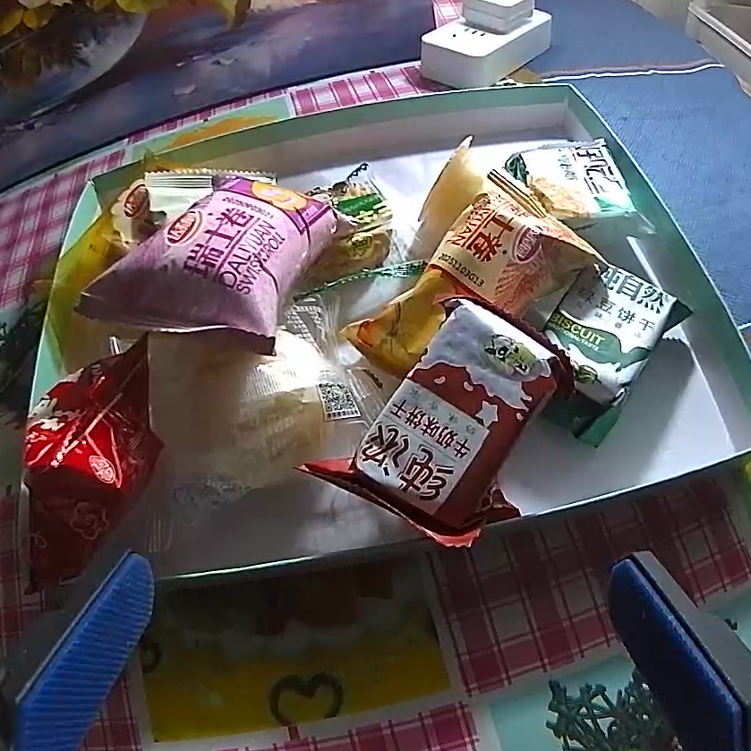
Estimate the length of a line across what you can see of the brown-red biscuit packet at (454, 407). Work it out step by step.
Actual size ≈ 6.8 cm
Opposite edges: (398, 514), (503, 317)
Size in pixels = √((503 - 398)² + (514 - 317)²) = 223 px
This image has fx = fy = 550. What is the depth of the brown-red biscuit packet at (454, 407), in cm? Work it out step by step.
Distance from the camera = focal length × actual size / size in pixels = 550 × 6.8 / 223 = 16.8 cm
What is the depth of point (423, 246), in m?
0.239
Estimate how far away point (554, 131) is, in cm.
29.0
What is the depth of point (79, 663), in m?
0.073
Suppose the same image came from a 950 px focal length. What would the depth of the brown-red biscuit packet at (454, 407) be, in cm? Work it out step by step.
Distance from the camera = focal length × actual size / size in pixels = 950 × 6.8 / 223 = 29.0 cm
